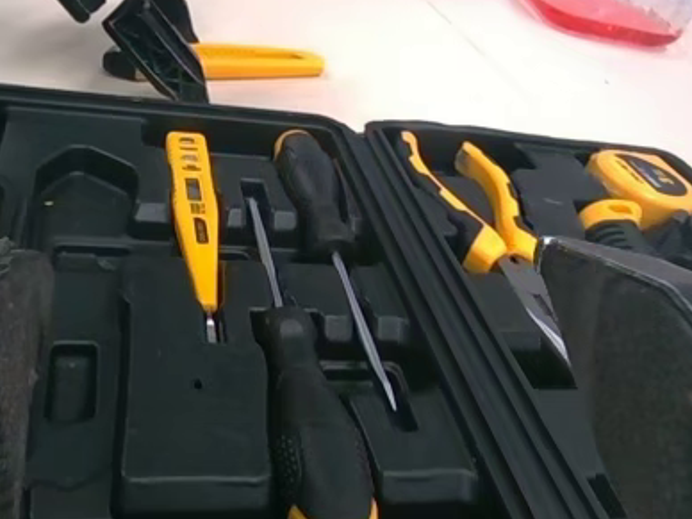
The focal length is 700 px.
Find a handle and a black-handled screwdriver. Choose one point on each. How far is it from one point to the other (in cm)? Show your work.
Handle: pixel (307, 170), depth ≈ 30.6 cm
Black-handled screwdriver: pixel (318, 450), depth ≈ 18.6 cm
Gap across the image ≈ 7.7 cm
Depth gap = 30.6 − 18.6 = 12.0 cm
Distance = √(gap across the image² + depth gap²) = √(7.7² + 12.0²) = 14.3 cm
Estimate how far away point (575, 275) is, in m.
0.088
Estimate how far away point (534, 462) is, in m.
0.197
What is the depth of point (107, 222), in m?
0.278
